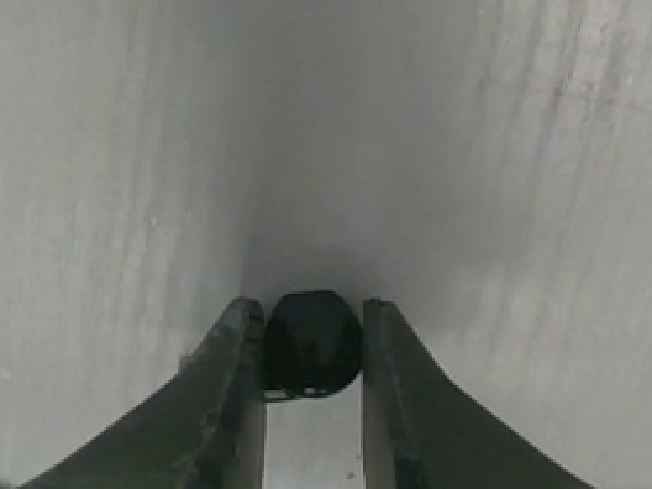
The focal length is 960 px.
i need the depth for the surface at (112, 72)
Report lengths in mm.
Roughly 136 millimetres

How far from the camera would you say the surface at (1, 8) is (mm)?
Roughly 133 millimetres

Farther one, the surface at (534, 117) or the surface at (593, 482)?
The surface at (593, 482)

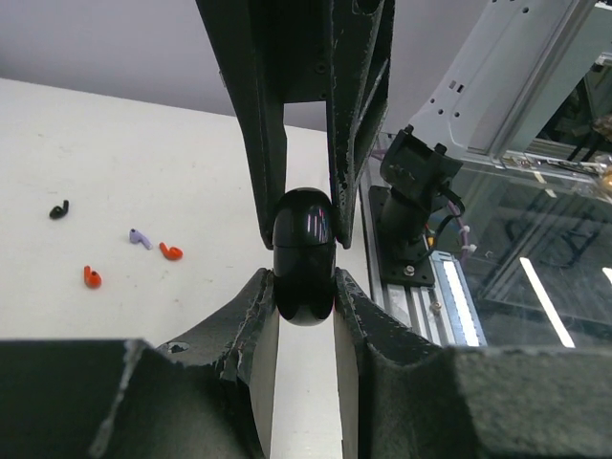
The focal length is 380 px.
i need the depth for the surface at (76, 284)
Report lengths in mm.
Roughly 387 millimetres

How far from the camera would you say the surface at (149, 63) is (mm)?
Roughly 690 millimetres

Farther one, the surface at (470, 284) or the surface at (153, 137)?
The surface at (153, 137)

